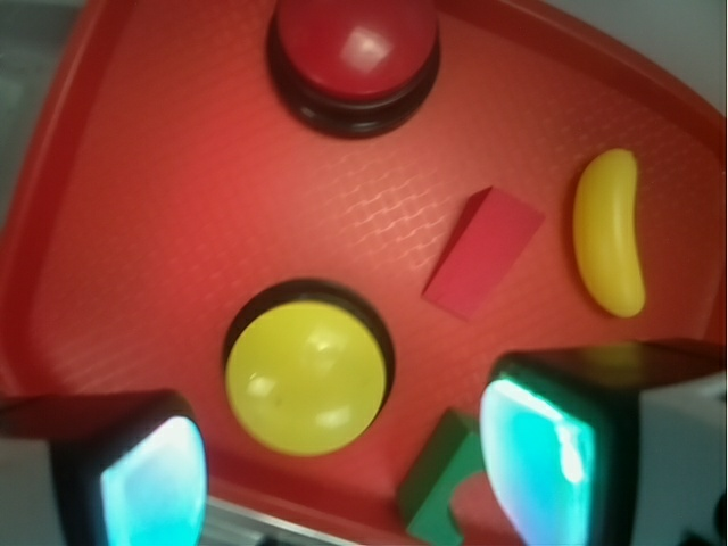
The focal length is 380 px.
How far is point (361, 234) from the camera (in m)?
0.188
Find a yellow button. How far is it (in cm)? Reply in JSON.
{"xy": [307, 370], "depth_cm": 16.2}
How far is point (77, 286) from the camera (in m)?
0.184
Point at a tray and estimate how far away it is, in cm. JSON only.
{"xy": [175, 193], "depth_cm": 18.4}
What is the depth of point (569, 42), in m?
0.180
